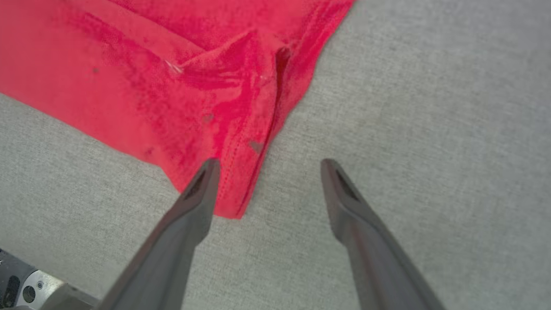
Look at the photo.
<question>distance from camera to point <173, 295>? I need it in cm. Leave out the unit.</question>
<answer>6.3</answer>
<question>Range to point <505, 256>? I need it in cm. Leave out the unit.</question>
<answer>15.6</answer>
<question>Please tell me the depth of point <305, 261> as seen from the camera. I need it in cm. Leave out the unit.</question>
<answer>16.0</answer>
